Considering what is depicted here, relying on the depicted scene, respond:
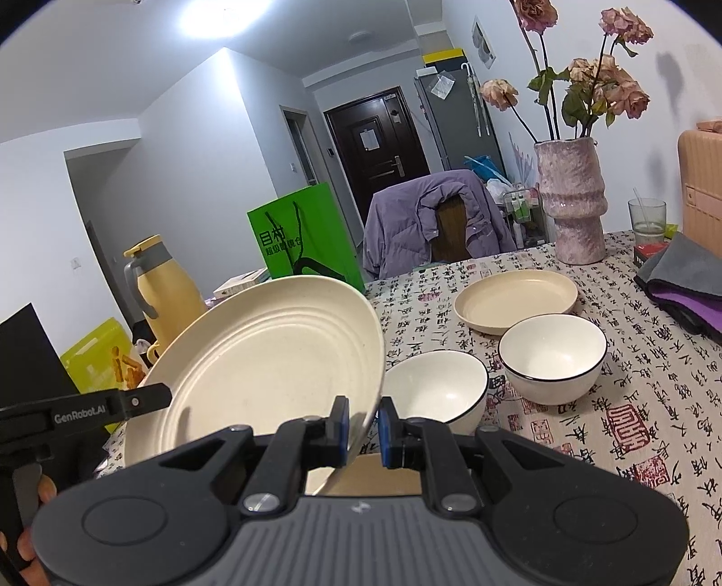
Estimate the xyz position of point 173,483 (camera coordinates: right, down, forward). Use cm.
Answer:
(-3.8, 3.2, 5.5)

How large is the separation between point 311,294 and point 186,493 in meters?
0.18

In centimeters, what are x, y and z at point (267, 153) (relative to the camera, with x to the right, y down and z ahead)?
(-89.0, -162.5, 279.2)

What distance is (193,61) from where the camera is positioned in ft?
7.12

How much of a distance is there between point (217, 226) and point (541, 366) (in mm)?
3372

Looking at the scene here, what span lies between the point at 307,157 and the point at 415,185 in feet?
10.35

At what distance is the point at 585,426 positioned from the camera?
0.26m

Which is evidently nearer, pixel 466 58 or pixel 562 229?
pixel 562 229

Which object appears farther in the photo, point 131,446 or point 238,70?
point 238,70

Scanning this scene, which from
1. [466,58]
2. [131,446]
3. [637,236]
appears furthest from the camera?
[466,58]

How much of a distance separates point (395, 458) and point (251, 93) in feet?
11.76

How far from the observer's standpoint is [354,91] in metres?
4.11

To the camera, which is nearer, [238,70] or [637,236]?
[637,236]

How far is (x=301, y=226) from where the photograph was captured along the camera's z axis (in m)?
0.69

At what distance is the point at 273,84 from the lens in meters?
3.07

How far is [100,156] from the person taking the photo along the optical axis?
2.88m

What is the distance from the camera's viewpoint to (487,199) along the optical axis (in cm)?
121.8

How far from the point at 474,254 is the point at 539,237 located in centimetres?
108.6

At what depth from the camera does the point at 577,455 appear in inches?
9.37

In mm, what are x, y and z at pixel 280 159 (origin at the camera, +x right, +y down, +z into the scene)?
(-823, -1681, 3029)

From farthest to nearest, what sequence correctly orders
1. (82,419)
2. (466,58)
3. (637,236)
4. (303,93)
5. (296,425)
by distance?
(303,93)
(466,58)
(637,236)
(82,419)
(296,425)

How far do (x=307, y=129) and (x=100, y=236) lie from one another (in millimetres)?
3208

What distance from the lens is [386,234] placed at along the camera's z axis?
1330 mm
